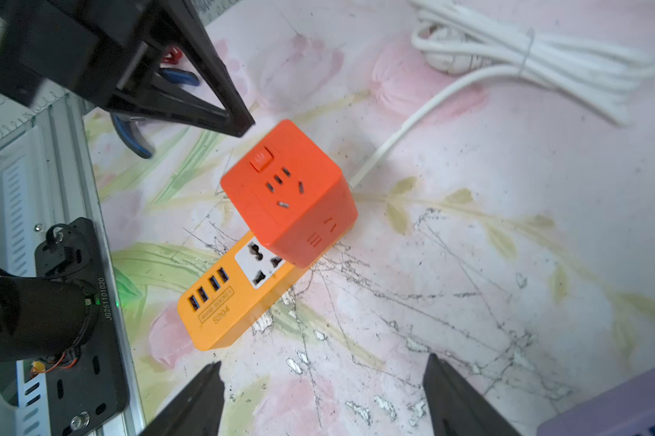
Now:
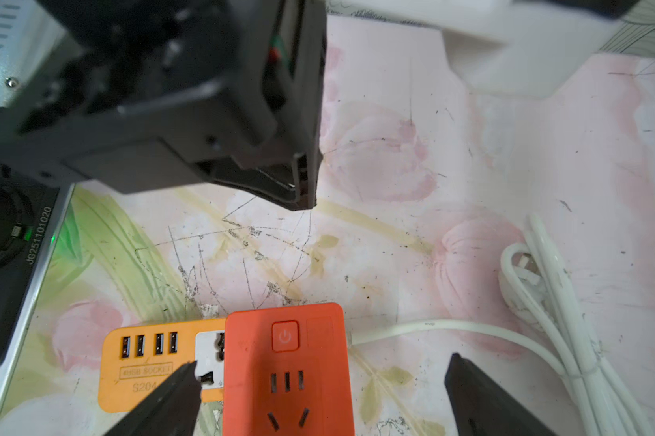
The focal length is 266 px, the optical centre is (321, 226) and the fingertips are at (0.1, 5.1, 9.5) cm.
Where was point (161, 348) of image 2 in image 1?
[217, 284]
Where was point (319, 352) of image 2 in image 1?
[288, 149]
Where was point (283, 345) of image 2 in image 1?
[262, 162]
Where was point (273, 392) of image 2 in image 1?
[272, 191]
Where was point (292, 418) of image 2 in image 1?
[293, 194]
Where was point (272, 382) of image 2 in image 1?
[268, 187]
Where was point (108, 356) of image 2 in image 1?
[186, 315]
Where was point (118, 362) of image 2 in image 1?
[194, 314]
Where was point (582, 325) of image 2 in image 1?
[500, 26]
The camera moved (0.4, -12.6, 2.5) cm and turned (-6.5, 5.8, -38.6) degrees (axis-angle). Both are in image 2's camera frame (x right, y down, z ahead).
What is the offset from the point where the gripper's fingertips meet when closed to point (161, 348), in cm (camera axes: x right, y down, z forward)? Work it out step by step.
In image 1: (217, 284)
Lens distortion: small
With the camera's turn undone = (217, 284) rotated by (6.5, -5.8, 38.6) degrees = (182, 168)
Shift in y = 168 - 348 = -180 px
Pixels from centre = 168 - 226 = -58 px
Depth = (focal length · move down - pixels from centre · move ahead) / shift = (266 · (-12.6) - (-58) · 2.5) / (-180) = (-3351.6 - (-145)) / (-180) = -3206.6 / (-180) = 17.8 cm
Right of the camera ≈ -10.7 cm
Down from the camera ≈ 7.7 cm
Offset = (right, down, depth) - fingertips = (-10.7, 7.7, 17.8) - (0.1, 5.1, 9.5) = (-10.8, 2.6, 8.3) cm
Between the fingers? no
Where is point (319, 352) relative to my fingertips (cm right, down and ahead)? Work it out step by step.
In image 1: (288, 149)
Lens distortion: small
With the camera's turn undone = (288, 149) rotated by (6.5, -5.8, 38.6) degrees = (329, 104)
Shift in y = 104 - 352 = -248 px
Pixels from centre = 104 - 226 = -122 px
Depth = (focal length · move down - pixels from centre · move ahead) / shift = (266 · (-12.6) - (-122) · 2.5) / (-248) = (-3351.6 - (-305)) / (-248) = -3046.6 / (-248) = 12.3 cm
Right of the camera ≈ -0.1 cm
Down from the camera ≈ 5.4 cm
Offset = (right, down, depth) - fingertips = (-0.1, 5.4, 12.3) - (0.1, 5.1, 9.5) = (-0.2, 0.3, 2.8) cm
Between the fingers? no
